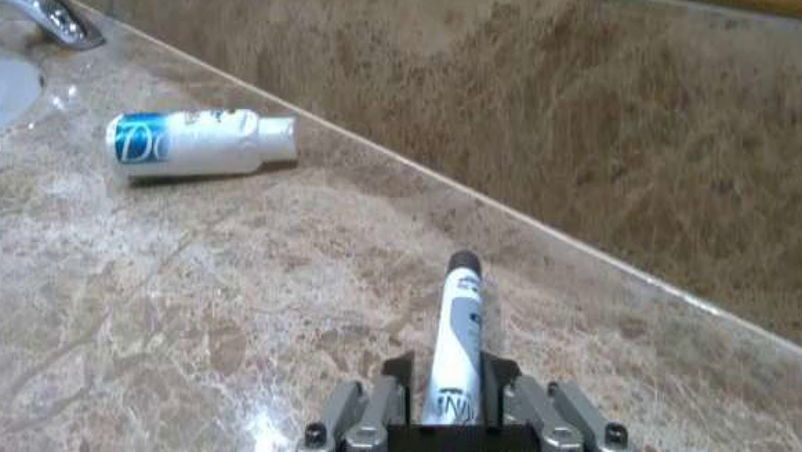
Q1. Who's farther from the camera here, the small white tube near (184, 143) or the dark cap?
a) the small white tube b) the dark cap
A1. a

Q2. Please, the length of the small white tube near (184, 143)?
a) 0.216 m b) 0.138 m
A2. b

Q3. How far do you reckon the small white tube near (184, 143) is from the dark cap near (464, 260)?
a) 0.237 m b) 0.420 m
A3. a

